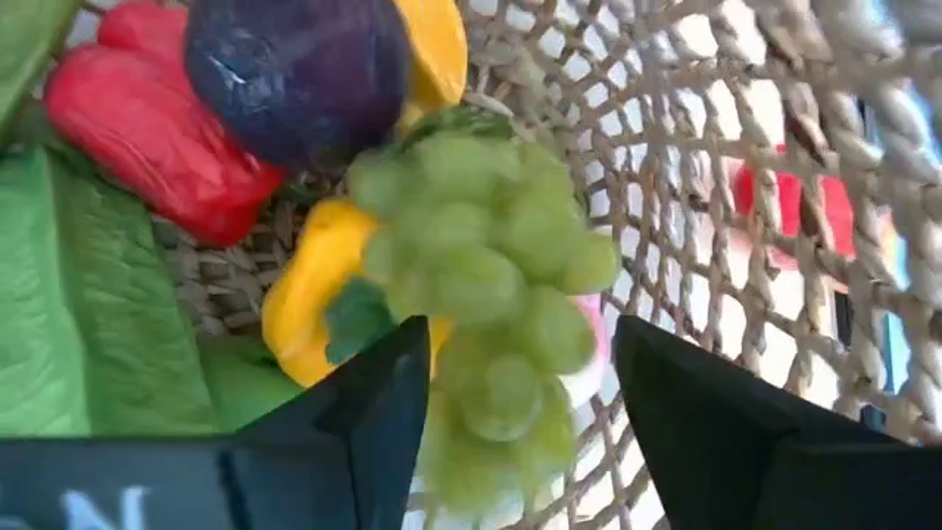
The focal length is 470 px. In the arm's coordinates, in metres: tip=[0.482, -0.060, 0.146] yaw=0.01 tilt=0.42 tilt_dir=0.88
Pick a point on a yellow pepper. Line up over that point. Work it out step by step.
Yellow pepper: at (317, 287)
Going straight down, the gripper lands at: (512, 343)
Gap right in the picture ≈ -0.044 m
Gap up in the picture ≈ 0.010 m
Picture right, in the arm's axes = (cos(yaw), sin(yaw)) = (cos(0.01), sin(0.01)) = (1.000, 0.010)
Picture up, in the arm's axes = (-sin(yaw), cos(yaw)) = (-0.010, 1.000)
Move = gap right × picture right + gap up × picture up = -0.044 × (1.000, 0.010) + 0.010 × (-0.010, 1.000) = (-0.044, 0.010) m
Target = tip + move = (0.482, -0.060) + (-0.044, 0.010) = (0.438, -0.050) m
Length of the move = √((-0.044)² + 0.010²) = 0.045 m
Lined up already (within 0.02 m)? 0.045 ≥ 0.02, so no
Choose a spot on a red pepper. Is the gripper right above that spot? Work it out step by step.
Red pepper: at (140, 109)
Going straight down, the gripper lands at: (512, 343)
Gap right in the picture ≈ -0.093 m
Gap up in the picture ≈ 0.062 m
Picture right, in the arm's axes = (cos(yaw), sin(yaw)) = (cos(0.01), sin(0.01)) = (1.000, 0.010)
Picture up, in the arm's axes = (-sin(yaw), cos(yaw)) = (-0.010, 1.000)
Move = gap right × picture right + gap up × picture up = -0.093 × (1.000, 0.010) + 0.062 × (-0.010, 1.000) = (-0.094, 0.061) m
Target = tip + move = (0.482, -0.060) + (-0.094, 0.061) = (0.388, 0.001) m
Length of the move = √((-0.094)² + 0.061²) = 0.112 m
Lined up (within 0.02 m)? 0.112 ≥ 0.02, so no
